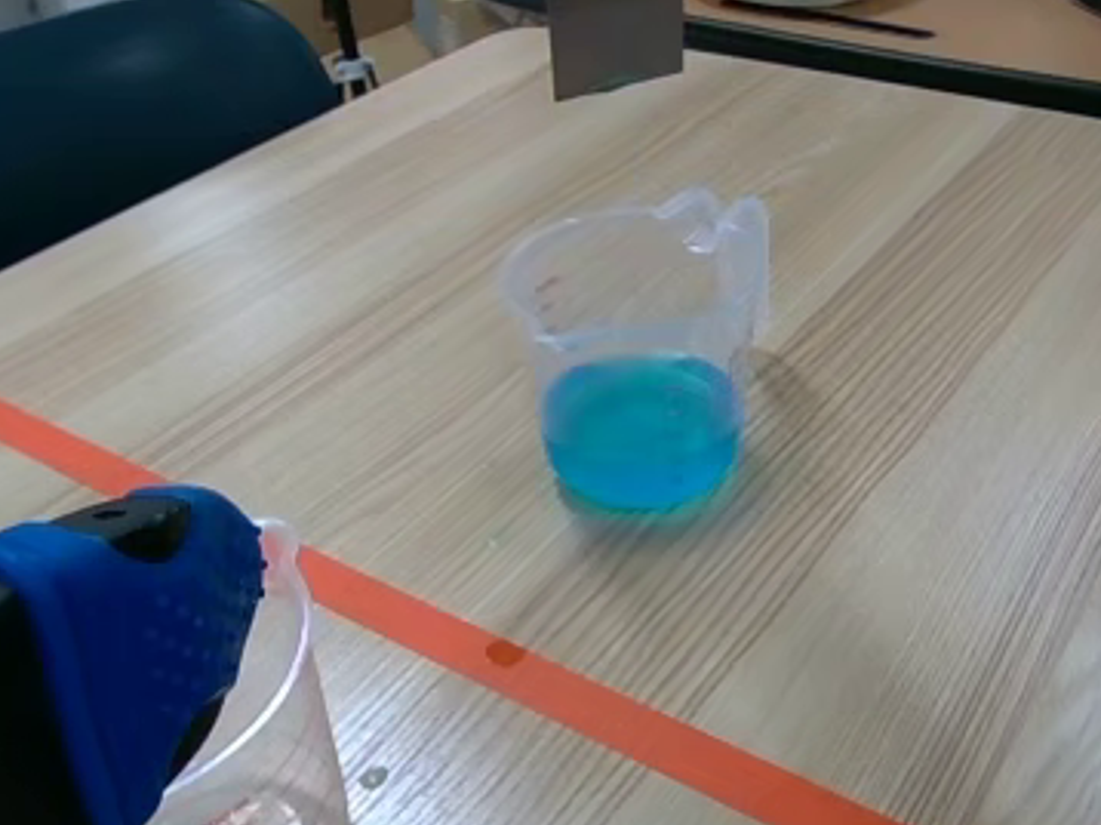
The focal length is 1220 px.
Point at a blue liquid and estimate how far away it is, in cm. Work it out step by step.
Position in the image: (644, 432)
Opposite edges: (545, 432), (739, 432)
Span in pixels = 739 - 545 = 194 px
Actual span ≈ 7.1 cm
Depth = focal length × actual span / span in pixels = 1220 × 7.1 / 194 = 44.6 cm
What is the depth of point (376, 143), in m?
0.748
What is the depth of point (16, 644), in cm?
8.1
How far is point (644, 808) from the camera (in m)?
0.347
